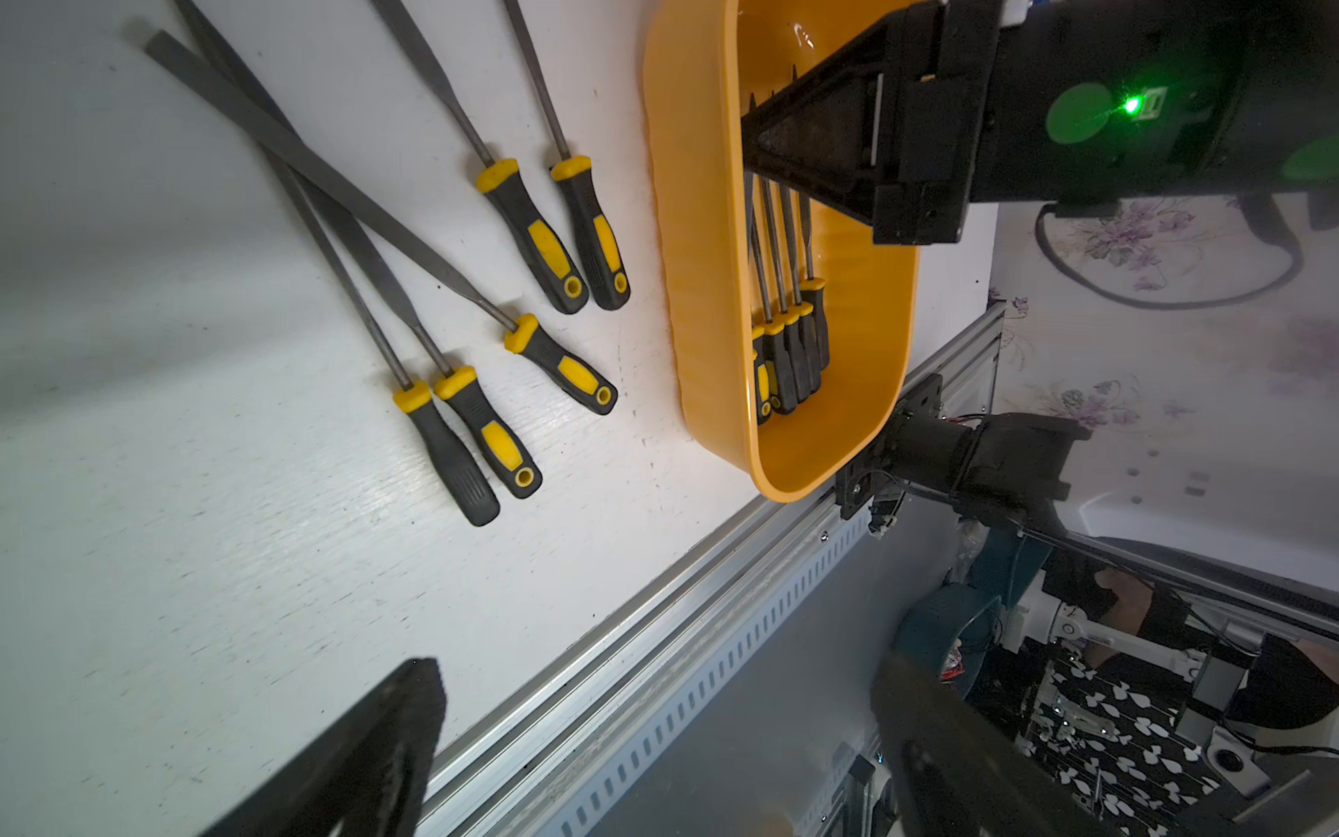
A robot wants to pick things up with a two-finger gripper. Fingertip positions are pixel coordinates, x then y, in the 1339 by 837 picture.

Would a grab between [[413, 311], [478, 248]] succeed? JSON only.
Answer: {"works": true}

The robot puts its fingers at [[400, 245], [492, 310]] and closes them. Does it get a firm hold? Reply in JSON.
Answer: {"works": false, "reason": "too_narrow"}

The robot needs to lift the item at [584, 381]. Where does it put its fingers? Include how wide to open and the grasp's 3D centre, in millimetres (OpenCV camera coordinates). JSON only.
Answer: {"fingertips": [[433, 317], [477, 251]], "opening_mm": 30, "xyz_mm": [-79, -46, 180]}

